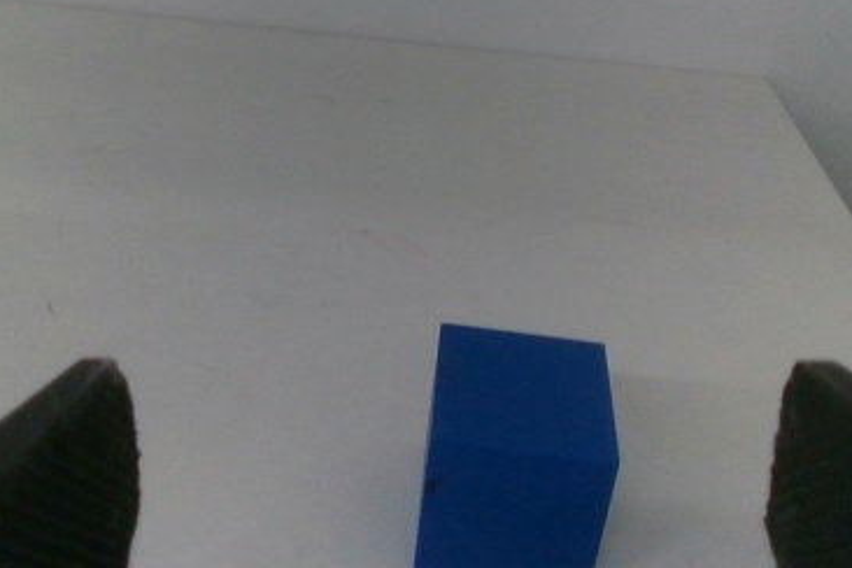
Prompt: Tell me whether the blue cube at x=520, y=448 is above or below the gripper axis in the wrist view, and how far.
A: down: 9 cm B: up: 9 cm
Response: A

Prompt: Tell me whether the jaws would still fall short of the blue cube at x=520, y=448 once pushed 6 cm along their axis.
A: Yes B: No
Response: A

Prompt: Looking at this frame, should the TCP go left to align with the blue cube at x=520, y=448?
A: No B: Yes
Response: A

